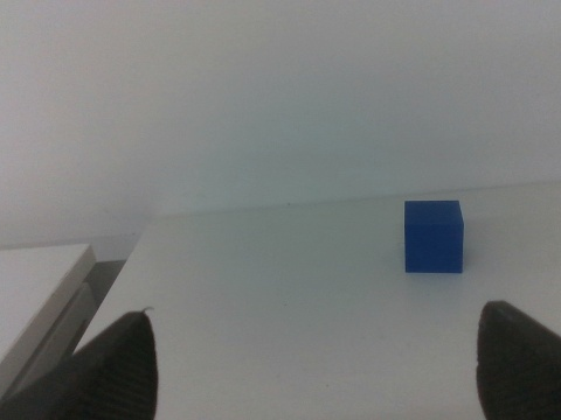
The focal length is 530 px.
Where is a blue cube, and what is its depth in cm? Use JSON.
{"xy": [434, 236], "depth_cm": 47.1}
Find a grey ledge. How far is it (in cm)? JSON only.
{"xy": [18, 305], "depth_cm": 51.3}
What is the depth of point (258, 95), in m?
0.610
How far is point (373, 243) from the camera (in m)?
0.556
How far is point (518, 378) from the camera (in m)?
0.099
